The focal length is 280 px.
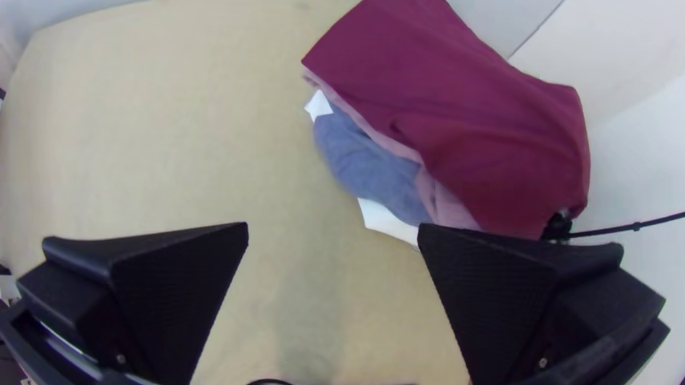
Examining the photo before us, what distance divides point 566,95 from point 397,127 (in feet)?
0.547

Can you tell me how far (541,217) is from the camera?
7.46 inches

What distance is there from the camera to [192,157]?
0.340 metres

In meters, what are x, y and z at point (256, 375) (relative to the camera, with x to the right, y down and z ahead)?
(-0.114, 0.259, 0.306)

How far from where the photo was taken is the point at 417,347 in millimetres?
342

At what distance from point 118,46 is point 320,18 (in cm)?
40.8

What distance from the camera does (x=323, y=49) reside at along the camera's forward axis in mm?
261

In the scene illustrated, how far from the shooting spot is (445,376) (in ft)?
1.110

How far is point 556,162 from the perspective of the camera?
6.81 inches

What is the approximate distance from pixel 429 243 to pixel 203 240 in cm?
7.9

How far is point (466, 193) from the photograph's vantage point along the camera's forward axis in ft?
0.681

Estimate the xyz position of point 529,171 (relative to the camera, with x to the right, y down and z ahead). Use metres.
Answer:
(0.149, -0.012, 0.182)

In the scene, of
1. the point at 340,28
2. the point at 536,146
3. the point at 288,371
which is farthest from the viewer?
the point at 288,371

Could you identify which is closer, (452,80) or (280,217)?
(452,80)

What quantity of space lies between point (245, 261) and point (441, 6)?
38.4 cm

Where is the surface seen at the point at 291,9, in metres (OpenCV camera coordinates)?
(-0.090, -0.319, 0.399)

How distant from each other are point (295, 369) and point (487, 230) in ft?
0.974

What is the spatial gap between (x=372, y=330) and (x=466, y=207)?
0.719 ft

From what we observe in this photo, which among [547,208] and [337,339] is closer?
[547,208]

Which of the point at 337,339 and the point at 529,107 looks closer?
the point at 529,107

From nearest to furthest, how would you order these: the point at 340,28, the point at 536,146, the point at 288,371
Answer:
the point at 536,146, the point at 340,28, the point at 288,371

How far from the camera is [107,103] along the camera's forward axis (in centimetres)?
32.6

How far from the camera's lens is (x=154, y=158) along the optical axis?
0.330 m
